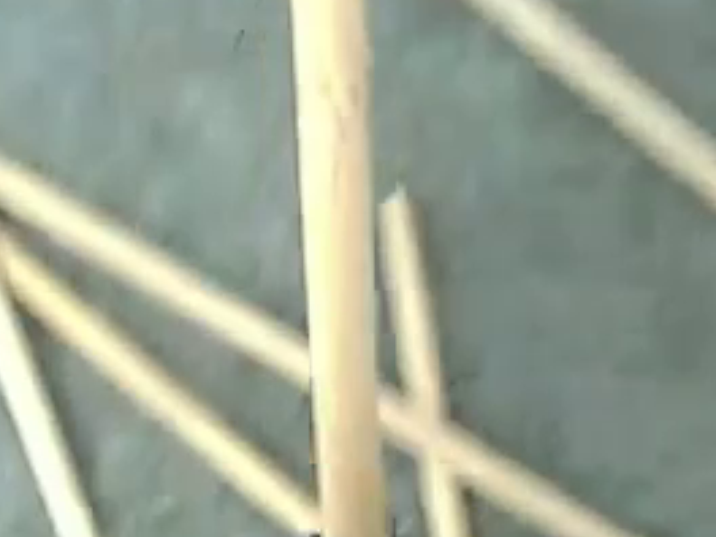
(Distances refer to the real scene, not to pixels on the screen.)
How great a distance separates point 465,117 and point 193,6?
0.05 m

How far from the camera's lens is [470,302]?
8.72 inches

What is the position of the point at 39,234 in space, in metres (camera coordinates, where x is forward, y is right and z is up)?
(0.218, -0.055, 0.006)

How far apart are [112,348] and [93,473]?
0.073 ft

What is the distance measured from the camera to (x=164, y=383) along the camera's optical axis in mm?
216

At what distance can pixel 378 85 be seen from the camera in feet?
0.73

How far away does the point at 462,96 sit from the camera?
22.4 centimetres

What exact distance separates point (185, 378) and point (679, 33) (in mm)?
109

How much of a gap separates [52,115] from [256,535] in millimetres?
81

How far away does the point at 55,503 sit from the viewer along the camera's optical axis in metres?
0.21

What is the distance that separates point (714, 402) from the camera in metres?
0.22

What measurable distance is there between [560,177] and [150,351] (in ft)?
0.26

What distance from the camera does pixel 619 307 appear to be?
0.22 metres

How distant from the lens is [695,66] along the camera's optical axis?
0.23m

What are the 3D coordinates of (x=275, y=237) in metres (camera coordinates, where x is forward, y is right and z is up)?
(0.221, -0.015, 0.005)

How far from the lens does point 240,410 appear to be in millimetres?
217

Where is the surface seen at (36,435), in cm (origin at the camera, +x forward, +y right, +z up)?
(21.4, -5.5, -2.9)

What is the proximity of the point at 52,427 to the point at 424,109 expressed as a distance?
0.09 m
